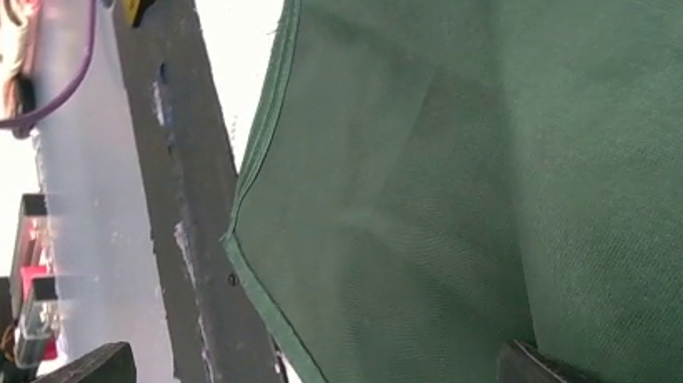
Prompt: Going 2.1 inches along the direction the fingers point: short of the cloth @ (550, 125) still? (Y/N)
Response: N

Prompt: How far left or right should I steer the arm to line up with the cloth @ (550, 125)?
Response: About 1.9 inches to the right, I think.

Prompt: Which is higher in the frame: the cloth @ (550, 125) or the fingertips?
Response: In the frame, the cloth @ (550, 125) appears higher than the fingertips.

